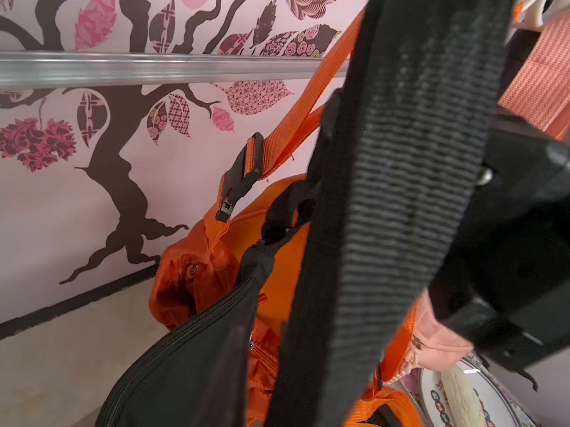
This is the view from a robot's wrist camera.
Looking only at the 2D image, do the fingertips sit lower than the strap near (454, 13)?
Yes.
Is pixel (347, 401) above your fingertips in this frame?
No.
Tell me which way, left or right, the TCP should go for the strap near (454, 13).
Right.
